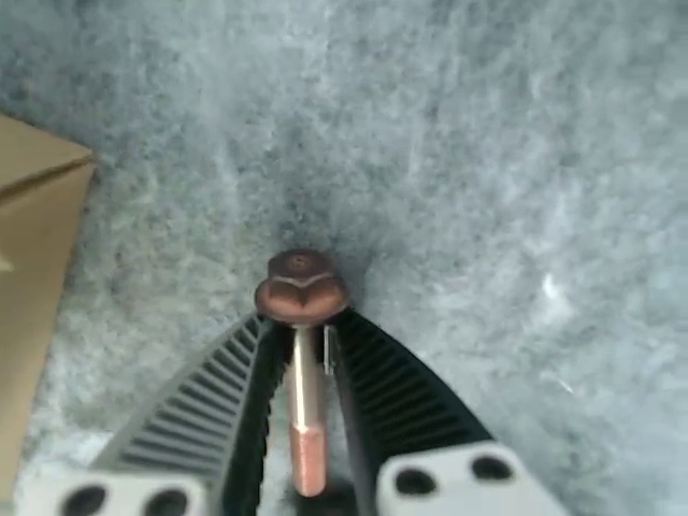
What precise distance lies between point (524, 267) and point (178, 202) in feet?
0.254

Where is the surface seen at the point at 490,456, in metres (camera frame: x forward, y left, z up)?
(0.076, -0.023, -0.031)

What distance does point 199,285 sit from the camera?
113 mm

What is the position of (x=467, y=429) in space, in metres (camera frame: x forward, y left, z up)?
(0.083, -0.021, -0.029)

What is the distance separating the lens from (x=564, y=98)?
94 mm

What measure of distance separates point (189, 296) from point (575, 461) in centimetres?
11.4

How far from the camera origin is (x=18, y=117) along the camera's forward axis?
96 mm

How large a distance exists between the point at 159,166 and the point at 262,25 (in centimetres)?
3.5

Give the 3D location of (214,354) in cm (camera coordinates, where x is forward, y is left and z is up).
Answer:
(10.1, 2.7, -2.0)

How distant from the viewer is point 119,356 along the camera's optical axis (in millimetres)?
121

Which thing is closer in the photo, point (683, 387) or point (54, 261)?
point (54, 261)

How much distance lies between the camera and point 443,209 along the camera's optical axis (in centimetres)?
10.4

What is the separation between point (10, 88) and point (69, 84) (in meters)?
0.012

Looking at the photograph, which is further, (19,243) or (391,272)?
(391,272)

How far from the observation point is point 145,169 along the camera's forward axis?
0.331ft

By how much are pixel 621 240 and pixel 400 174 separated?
0.168ft

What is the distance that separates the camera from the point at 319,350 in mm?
113

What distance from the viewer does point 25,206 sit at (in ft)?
0.266

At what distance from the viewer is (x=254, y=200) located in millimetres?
104

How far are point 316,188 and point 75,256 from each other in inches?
2.22

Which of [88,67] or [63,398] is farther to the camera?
[63,398]
